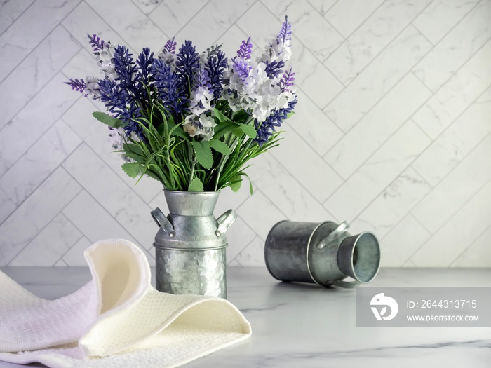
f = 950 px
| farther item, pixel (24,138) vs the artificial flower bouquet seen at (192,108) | pixel (24,138) |
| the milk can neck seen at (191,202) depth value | 1.2 m |
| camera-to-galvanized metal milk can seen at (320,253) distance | 1.4 m |
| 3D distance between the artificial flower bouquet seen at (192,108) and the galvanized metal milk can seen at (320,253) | 0.4 m |
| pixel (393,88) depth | 1.6 m |
